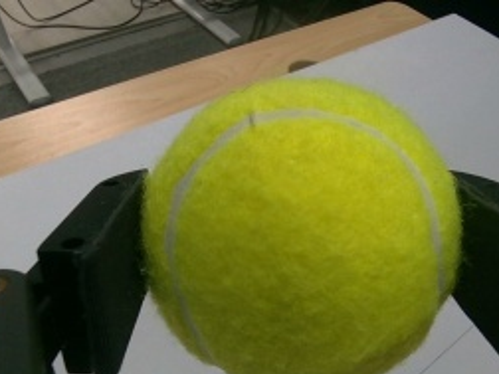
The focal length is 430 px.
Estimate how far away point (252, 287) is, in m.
0.080
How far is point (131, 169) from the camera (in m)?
0.355
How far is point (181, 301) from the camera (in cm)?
8.8
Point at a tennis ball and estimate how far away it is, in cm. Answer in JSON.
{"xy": [299, 212], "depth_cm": 7.6}
